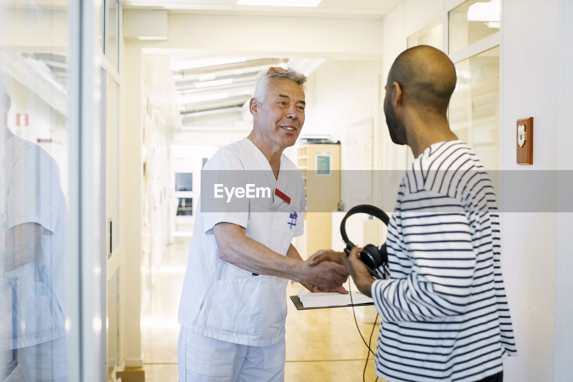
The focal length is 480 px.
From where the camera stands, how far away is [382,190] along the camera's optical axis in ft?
14.9

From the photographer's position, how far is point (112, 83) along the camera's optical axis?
3.36 meters

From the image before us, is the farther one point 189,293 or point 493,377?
point 189,293

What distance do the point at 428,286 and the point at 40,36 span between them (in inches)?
49.3

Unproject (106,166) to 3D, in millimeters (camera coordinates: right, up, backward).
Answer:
(-1130, 154, -3025)

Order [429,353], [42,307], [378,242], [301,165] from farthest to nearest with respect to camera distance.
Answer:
[301,165]
[378,242]
[42,307]
[429,353]

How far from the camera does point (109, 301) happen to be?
3.25 m

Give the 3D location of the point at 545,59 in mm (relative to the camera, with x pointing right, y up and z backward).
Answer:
(1154, 587, -2152)

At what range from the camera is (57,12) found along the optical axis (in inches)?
56.8

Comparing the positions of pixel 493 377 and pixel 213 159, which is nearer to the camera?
pixel 493 377

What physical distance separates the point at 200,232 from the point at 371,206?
0.68 metres

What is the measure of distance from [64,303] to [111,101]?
2.14 m

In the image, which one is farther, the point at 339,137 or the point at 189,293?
the point at 339,137

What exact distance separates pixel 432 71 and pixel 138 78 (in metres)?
3.20

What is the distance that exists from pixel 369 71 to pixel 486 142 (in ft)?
10.1

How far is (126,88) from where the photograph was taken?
12.6 feet

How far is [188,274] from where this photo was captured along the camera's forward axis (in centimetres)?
179

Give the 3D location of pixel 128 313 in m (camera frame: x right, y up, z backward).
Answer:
(-1.28, -1.00, -3.92)

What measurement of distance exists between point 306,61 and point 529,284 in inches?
250

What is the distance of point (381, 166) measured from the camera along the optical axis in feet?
15.4

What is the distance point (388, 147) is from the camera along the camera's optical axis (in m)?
4.39

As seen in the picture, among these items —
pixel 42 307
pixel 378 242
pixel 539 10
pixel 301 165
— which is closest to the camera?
pixel 42 307

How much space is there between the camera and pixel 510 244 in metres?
2.45
